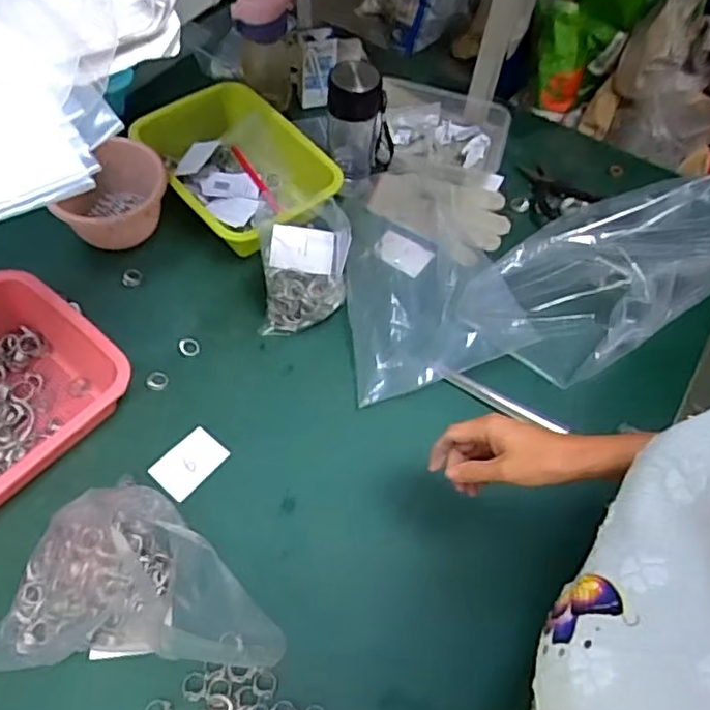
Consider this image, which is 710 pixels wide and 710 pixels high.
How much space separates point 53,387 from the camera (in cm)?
73.3

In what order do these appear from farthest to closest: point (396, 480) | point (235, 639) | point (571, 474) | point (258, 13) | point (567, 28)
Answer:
point (567, 28)
point (258, 13)
point (396, 480)
point (235, 639)
point (571, 474)

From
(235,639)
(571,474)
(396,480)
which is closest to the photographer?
(571,474)

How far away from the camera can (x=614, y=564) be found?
29.4cm

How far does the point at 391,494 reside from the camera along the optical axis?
695 millimetres

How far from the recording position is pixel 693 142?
5.590ft

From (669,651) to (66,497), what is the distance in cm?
59.2

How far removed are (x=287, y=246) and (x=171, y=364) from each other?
20.0 centimetres

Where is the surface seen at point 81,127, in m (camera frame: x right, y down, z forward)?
(-0.136, -0.113, 0.313)

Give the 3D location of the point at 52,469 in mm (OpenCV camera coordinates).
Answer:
(-323, 122, 668)

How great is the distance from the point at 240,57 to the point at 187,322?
50.2 cm

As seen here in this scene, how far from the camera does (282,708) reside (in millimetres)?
572

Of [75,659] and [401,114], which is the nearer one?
[75,659]

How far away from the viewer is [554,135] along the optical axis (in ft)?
3.31

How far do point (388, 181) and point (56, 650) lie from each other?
70.8 centimetres

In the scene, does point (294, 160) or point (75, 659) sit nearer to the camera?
point (75, 659)

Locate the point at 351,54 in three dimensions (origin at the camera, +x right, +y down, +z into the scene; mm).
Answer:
(-7, -506, 1071)

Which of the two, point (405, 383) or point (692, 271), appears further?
point (692, 271)

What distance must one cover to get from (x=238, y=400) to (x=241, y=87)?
477 millimetres

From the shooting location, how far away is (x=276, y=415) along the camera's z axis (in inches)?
28.95

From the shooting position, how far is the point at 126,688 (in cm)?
57.3

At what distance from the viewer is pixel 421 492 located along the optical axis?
692 millimetres

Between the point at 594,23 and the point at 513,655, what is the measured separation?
1.67m
